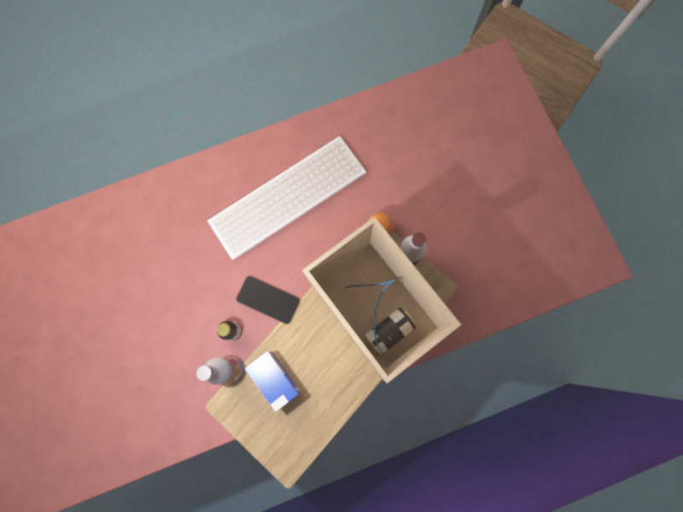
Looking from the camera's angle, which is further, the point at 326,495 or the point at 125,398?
the point at 326,495

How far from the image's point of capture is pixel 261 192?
1287mm

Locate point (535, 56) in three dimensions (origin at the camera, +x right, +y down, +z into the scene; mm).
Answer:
(693, -712, 1688)

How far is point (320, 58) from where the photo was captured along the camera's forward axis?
2.215 metres

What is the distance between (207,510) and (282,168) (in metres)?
1.387

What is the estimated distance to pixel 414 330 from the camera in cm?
122.0

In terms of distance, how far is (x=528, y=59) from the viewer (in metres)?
1.687

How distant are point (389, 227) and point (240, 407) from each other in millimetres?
594

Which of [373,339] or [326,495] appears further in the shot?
[326,495]

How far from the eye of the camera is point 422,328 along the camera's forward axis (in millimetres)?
1221

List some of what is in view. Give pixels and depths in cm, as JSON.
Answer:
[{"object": "bottle", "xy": [229, 330], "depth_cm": 113.4}, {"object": "keyboard", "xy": [286, 197], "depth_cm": 128.3}, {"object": "phone", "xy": [268, 299], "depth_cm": 123.7}]

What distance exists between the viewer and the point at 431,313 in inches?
45.28

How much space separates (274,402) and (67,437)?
0.542 m

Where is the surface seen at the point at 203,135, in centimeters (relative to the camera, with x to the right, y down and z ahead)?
(-62.7, -54.9, 215.0)

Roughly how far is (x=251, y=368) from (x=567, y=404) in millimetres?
1127

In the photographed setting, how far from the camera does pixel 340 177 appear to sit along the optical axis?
1295mm

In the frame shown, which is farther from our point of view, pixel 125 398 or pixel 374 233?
pixel 125 398

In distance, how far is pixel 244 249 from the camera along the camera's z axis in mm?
1260
